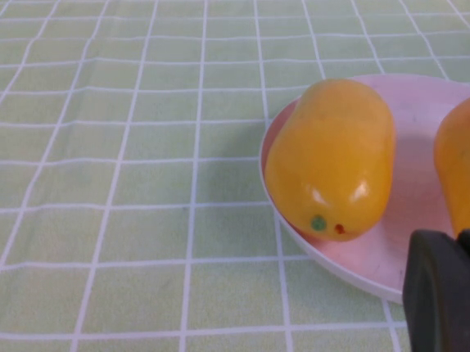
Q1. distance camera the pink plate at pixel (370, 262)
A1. Seen from the camera, the pink plate at pixel (370, 262) lies at a depth of 25.5 cm.

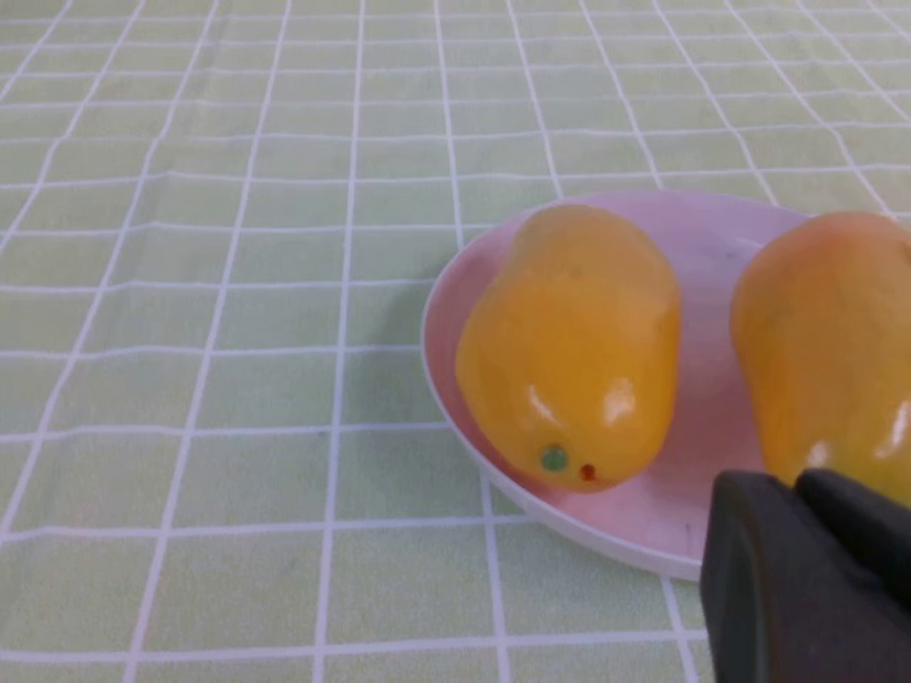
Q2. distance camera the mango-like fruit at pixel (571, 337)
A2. Seen from the camera, the mango-like fruit at pixel (571, 337) lies at a depth of 23.2 cm.

